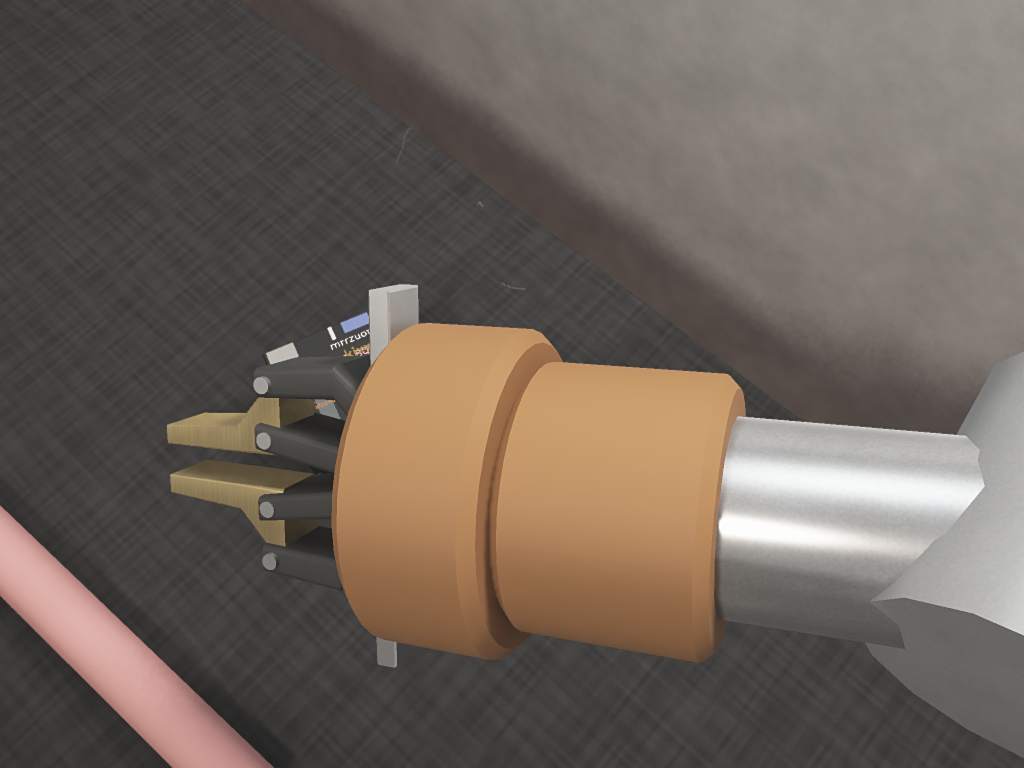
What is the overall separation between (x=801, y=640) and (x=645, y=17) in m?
0.490

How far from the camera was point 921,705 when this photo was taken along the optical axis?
0.386m

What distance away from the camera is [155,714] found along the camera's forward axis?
358mm

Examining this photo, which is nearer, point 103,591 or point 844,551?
point 844,551

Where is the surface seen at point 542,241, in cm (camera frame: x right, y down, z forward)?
(1.6, -7.5, 48.3)

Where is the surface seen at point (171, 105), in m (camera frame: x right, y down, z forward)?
(-0.192, -0.157, 0.521)

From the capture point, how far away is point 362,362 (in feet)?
0.810

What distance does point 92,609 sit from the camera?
0.380m

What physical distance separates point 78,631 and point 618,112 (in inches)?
23.85

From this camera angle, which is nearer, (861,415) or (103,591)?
(103,591)

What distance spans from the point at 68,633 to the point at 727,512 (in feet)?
0.968

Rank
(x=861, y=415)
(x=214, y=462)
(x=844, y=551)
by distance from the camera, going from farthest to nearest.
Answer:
(x=861, y=415) > (x=214, y=462) > (x=844, y=551)

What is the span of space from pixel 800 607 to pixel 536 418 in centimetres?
6.8

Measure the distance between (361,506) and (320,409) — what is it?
0.201 meters

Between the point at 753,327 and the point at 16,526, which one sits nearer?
the point at 16,526

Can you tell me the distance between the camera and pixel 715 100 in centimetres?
70.5

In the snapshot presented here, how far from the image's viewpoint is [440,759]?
14.79 inches

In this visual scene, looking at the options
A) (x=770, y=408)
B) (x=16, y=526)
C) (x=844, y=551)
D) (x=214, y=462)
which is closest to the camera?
(x=844, y=551)

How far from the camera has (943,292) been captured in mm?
678

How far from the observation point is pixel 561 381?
0.213 metres

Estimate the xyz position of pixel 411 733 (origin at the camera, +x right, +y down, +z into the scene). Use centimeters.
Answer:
(-4.1, 14.4, 38.0)

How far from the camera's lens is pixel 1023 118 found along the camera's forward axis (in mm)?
536

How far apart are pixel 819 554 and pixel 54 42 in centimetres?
53.8
